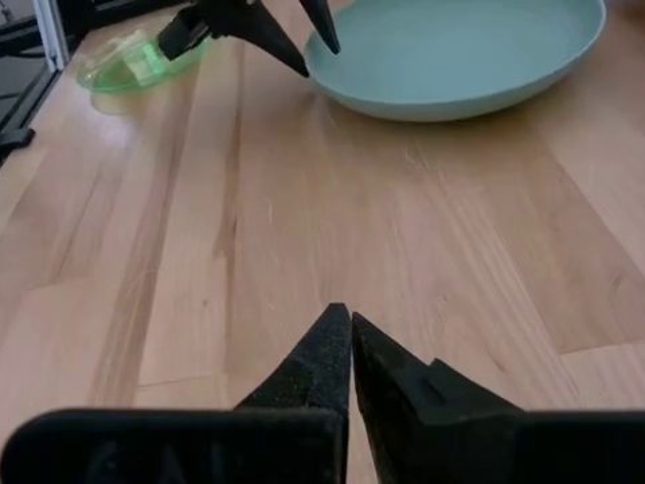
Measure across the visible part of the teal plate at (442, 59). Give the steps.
Real size ~ 17.5 cm
Edges: (308, 60), (578, 60)
Apparent size = 578 - 308 = 270 px
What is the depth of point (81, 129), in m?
0.40
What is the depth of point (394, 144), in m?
0.28
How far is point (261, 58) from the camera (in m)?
0.41
